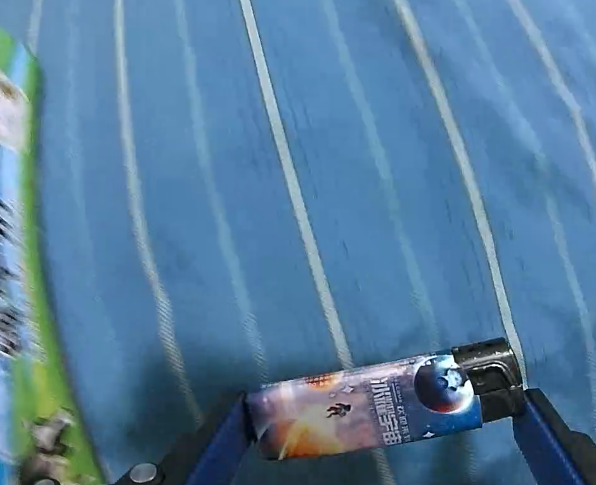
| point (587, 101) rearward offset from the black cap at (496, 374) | 4.8 cm |
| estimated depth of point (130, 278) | 16.0 cm |
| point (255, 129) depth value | 15.9 cm |
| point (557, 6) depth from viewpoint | 14.9 cm |
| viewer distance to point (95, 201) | 16.5 cm |
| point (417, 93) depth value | 15.3 cm |
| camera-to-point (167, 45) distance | 16.8 cm |
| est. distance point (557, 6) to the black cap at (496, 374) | 19.6 cm |
